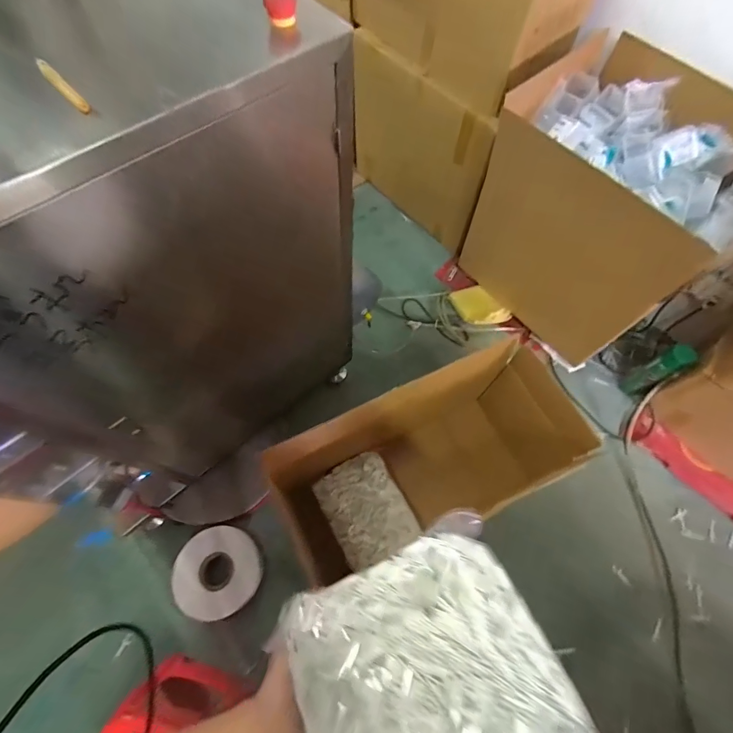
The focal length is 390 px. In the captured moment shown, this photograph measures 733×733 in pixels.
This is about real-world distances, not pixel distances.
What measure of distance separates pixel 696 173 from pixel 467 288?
27.38 inches

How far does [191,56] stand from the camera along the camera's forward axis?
29.79 inches

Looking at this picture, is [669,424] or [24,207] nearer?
[24,207]

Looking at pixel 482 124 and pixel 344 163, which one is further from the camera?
pixel 482 124

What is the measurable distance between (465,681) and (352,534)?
0.761 metres

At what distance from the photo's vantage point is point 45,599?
3.430ft

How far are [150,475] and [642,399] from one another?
1.522m

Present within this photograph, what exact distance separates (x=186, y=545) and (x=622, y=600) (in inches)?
50.55

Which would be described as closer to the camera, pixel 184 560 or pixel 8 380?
pixel 8 380

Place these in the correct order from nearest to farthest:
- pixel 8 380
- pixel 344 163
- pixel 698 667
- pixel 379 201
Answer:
1. pixel 8 380
2. pixel 344 163
3. pixel 698 667
4. pixel 379 201

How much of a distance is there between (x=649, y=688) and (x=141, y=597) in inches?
56.50

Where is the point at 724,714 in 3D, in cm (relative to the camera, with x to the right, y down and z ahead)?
(91.6, 89.2, 98.9)

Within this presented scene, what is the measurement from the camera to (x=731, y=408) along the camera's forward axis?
1.098 meters

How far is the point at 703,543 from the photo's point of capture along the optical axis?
1.204 meters

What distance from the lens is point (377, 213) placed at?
1.621 m

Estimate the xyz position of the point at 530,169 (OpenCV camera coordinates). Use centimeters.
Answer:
(44.1, -53.0, 103.9)

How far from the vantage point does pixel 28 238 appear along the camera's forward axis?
380mm

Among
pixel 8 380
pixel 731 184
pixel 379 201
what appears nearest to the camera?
pixel 8 380

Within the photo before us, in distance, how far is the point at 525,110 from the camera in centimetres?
98.3

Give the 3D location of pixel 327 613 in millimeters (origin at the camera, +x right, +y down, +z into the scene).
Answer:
(-39, 246, 384)

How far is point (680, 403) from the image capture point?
118.5cm

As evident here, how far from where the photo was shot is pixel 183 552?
1.061 meters

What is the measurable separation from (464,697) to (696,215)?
3.682 feet
